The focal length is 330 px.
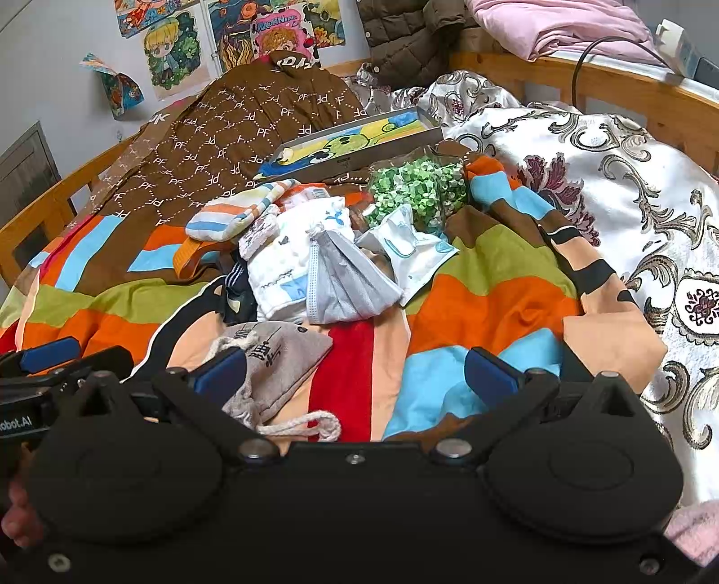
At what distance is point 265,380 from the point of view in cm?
18.8

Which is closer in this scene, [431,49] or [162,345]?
[162,345]

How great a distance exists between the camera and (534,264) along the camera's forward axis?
20.1 cm

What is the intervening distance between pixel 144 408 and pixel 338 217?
25.7 cm

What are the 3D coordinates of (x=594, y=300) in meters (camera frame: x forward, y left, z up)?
(0.177, -0.143, -0.007)

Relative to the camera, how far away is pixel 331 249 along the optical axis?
232mm

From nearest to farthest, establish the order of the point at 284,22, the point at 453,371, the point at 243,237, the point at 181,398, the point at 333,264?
the point at 181,398
the point at 453,371
the point at 333,264
the point at 243,237
the point at 284,22

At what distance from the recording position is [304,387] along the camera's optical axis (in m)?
0.192

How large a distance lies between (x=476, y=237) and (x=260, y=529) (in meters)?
0.264

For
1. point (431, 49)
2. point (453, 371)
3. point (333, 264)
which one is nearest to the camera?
point (453, 371)

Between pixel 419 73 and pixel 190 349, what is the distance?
979 millimetres

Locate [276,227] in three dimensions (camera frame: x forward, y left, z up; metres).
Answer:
(0.307, 0.086, 0.059)

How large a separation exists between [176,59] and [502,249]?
1528 millimetres

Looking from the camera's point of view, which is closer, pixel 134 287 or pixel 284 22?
pixel 134 287

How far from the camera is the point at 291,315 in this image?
253 mm

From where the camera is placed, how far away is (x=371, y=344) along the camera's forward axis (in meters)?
0.210

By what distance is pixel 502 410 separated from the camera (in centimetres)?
7.2

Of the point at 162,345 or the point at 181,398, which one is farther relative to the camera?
the point at 162,345

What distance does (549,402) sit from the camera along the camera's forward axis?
0.077 m

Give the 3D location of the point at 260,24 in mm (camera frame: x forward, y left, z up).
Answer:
(1032, 445, 1112)

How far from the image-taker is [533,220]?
0.251m

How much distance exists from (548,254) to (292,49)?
1.410 metres
